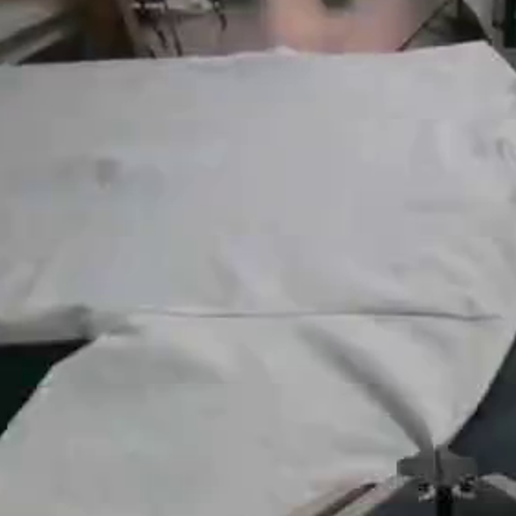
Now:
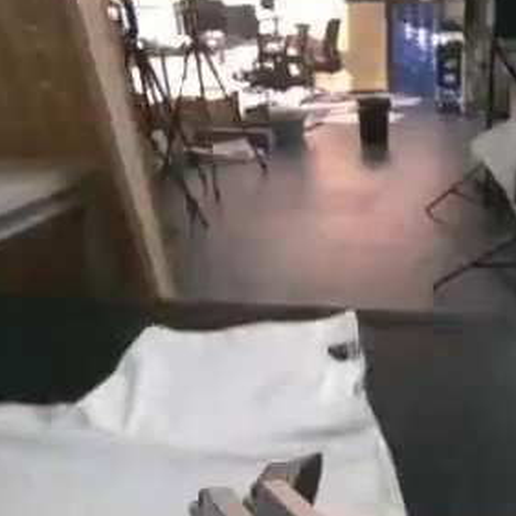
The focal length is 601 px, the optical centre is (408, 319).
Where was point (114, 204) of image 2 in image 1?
[114, 28]
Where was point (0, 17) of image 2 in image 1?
out of view
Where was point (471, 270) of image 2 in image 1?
hidden
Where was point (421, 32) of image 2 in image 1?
out of view
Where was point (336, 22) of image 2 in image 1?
out of view
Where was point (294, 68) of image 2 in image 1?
out of view
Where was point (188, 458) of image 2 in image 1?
[300, 140]
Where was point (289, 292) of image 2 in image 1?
hidden
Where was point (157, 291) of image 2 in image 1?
hidden
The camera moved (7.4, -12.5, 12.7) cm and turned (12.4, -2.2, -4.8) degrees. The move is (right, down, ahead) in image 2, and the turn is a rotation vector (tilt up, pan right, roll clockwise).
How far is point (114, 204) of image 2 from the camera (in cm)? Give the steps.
Same point in image 1: (114, 28)
Lens distortion: too large to triangulate
Estimated depth ≈ 111.1 cm
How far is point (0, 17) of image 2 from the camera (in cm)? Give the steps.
Same point in image 1: out of view, so can't triangulate
Estimated depth ≈ 111.7 cm
